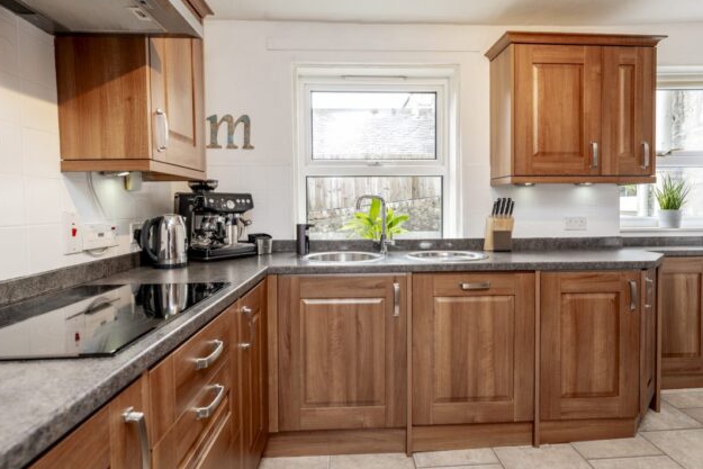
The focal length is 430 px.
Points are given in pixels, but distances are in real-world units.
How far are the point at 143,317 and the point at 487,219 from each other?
6.58 ft

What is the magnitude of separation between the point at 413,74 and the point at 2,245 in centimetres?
227

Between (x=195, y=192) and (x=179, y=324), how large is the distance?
1430 millimetres

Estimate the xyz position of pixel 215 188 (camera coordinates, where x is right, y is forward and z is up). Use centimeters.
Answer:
(-77, 247, 27)

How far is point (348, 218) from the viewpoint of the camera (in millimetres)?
2807

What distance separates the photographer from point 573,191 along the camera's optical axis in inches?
105

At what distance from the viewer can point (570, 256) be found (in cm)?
218

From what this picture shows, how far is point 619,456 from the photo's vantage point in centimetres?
197

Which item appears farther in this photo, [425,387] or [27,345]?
[425,387]

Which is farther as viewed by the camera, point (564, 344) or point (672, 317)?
point (672, 317)

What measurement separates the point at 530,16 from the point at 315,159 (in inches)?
61.7

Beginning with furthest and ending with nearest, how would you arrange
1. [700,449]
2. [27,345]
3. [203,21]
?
[203,21]
[700,449]
[27,345]

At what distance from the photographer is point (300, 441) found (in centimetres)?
210

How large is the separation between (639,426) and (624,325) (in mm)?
606

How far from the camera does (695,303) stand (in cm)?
248

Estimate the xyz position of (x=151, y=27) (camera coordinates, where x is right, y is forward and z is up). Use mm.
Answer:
(-644, 1398, 671)

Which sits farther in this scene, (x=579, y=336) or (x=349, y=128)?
(x=349, y=128)

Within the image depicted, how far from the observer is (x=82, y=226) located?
1658mm

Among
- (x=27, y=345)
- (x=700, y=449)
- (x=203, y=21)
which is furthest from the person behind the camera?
(x=203, y=21)

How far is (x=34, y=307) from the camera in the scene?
1256 mm

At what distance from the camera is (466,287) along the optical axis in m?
2.01

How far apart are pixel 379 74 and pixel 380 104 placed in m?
0.18

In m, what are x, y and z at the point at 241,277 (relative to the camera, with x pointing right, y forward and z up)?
(-0.42, 1.70, -0.16)
